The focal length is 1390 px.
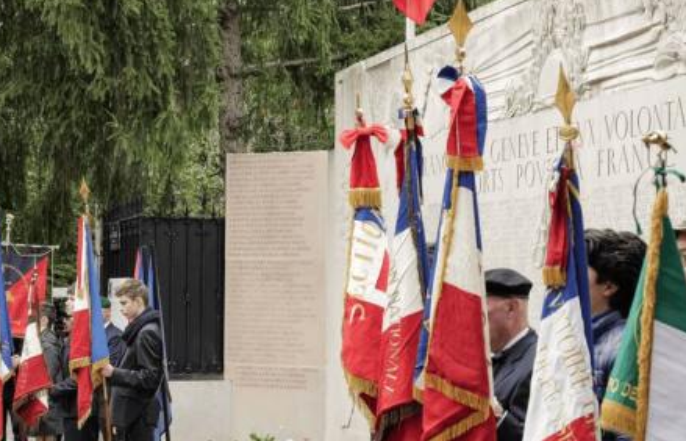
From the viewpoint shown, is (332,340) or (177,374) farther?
(177,374)

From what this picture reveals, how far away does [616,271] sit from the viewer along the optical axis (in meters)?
5.14

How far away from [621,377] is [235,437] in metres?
10.2

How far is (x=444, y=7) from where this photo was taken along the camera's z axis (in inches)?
687

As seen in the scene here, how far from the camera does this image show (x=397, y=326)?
19.7 feet

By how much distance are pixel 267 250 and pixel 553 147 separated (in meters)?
5.53

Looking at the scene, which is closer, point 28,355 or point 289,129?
point 28,355

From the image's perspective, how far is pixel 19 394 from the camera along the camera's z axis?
12619mm

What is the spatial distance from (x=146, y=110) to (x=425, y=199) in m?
5.62

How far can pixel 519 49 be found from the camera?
919cm

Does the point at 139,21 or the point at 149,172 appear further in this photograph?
the point at 149,172

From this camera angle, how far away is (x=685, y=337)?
4.05 metres

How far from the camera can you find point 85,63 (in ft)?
48.8

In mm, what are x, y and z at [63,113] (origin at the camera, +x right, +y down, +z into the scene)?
(-3276, -1254, 16286)

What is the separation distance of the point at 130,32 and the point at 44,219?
424cm

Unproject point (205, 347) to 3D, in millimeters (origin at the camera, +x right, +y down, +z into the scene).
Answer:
(-1626, 1506, 16450)

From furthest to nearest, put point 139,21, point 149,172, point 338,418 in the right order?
1. point 149,172
2. point 139,21
3. point 338,418

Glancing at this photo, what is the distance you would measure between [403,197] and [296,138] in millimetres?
15298

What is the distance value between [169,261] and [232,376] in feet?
9.03

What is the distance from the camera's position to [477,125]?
219 inches

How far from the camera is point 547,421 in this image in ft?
15.2

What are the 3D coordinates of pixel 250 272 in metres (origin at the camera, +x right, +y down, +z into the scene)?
(-0.92, 0.52, 13.86)

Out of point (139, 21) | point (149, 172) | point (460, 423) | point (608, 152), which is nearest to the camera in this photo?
point (460, 423)
